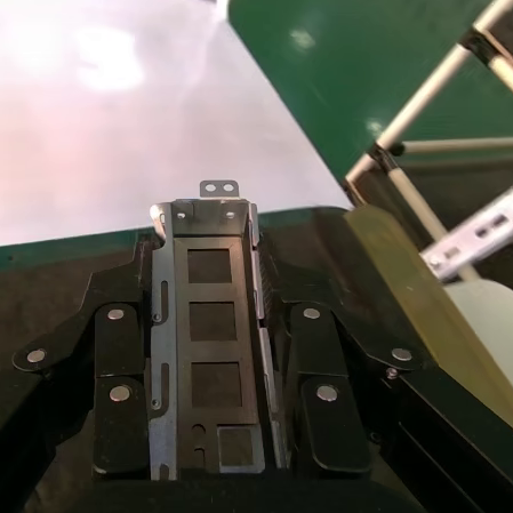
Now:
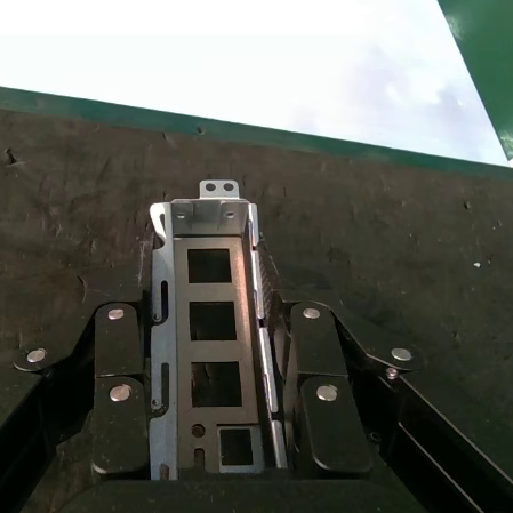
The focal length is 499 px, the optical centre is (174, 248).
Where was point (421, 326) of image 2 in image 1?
hidden
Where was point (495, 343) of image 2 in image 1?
hidden
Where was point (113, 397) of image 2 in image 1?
on the gripper
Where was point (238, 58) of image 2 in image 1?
[70, 148]
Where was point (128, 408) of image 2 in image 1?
on the gripper
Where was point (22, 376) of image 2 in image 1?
on the gripper
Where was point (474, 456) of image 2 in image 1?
on the gripper
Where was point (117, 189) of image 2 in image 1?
out of view
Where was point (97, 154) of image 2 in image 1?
out of view
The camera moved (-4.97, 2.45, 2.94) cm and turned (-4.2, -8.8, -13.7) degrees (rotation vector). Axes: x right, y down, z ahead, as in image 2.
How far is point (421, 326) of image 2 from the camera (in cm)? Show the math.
Same point in image 1: hidden, so can't triangulate
Depth ≈ 19.9 cm
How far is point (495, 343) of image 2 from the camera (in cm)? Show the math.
Same point in image 1: hidden, so can't triangulate
Depth ≈ 20.8 cm
